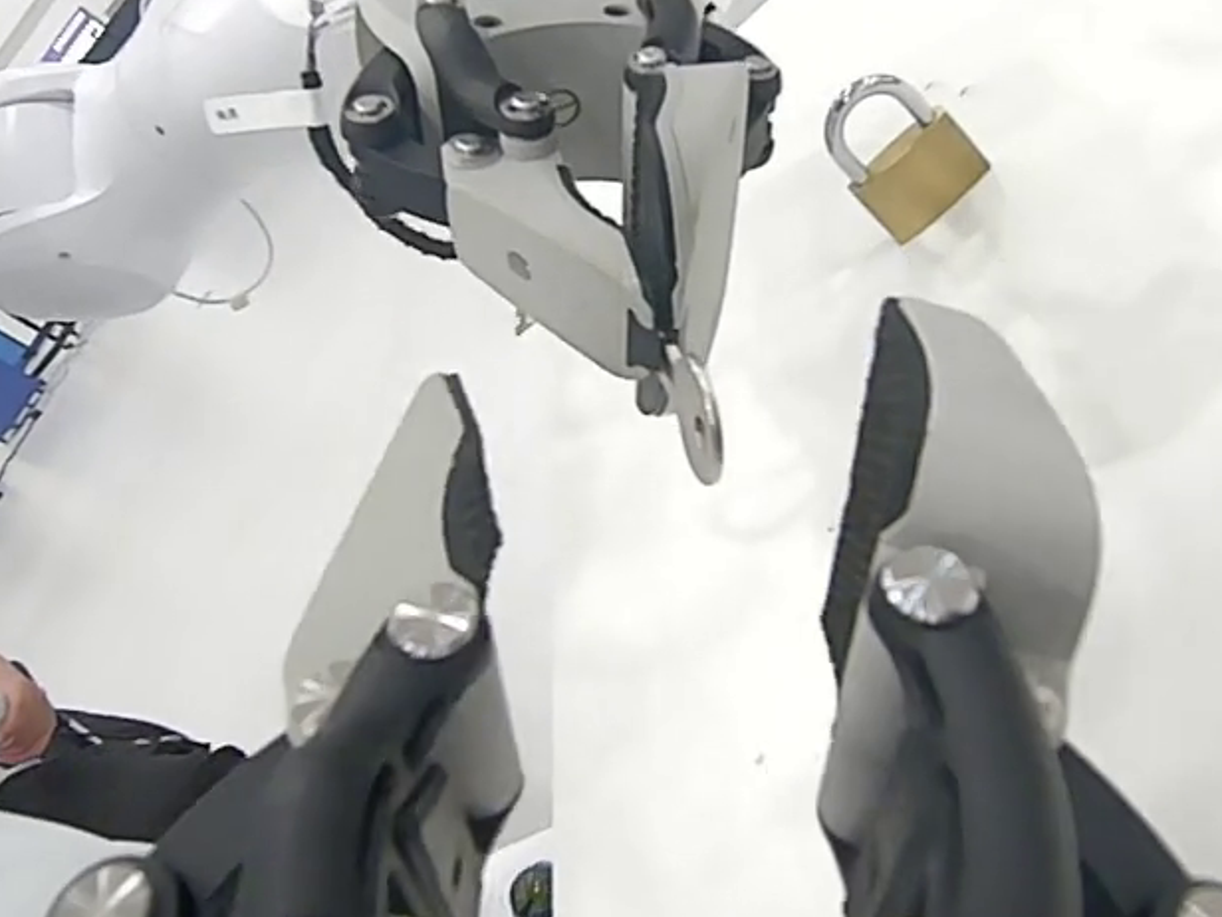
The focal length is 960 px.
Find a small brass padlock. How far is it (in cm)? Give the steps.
Location: (931, 159)
Endpoints: (852, 190), (939, 112)
Span in pixels = √((939 − 852)² + (190 − 112)²) = 117 px
True span ≈ 4.1 cm
Depth = focal length × true span ÷ span in pixels = 960 × 4.1 ÷ 117 = 33.6 cm
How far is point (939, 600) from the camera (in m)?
0.088
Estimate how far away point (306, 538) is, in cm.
249.7
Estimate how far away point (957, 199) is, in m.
0.358
